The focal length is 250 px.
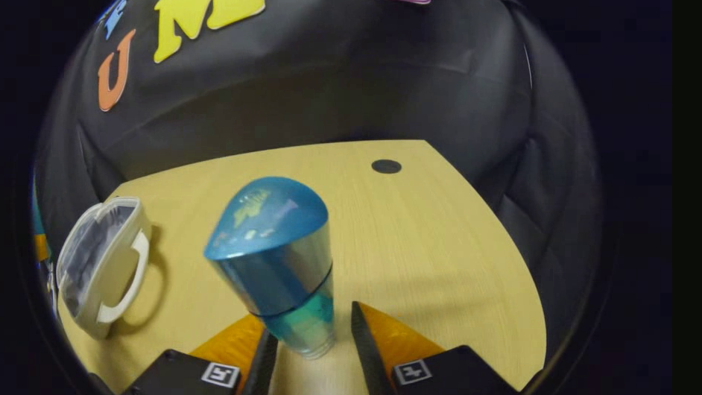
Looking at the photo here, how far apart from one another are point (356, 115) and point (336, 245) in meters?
0.41

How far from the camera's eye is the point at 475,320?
188 mm

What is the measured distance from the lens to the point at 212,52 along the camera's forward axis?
430mm

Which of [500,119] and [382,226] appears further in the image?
[500,119]

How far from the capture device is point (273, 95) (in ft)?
1.71

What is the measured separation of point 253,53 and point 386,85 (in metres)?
0.32

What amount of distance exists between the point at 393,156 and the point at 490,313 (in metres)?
0.38

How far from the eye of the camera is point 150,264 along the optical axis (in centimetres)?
25.3

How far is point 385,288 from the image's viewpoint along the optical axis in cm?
23.0

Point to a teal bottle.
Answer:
(277,256)

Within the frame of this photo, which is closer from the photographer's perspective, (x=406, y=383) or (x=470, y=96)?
(x=406, y=383)

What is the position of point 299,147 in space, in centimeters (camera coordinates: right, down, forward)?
(-12.2, -14.3, 58.0)

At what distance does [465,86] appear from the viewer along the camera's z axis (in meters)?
0.53

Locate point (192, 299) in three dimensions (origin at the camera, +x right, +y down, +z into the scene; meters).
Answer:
(-0.176, 0.128, 0.210)

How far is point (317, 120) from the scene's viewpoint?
1.868 feet

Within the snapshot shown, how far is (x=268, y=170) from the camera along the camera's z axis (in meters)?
0.48

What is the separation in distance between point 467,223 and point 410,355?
0.878 feet

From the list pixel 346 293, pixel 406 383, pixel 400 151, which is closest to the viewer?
pixel 406 383
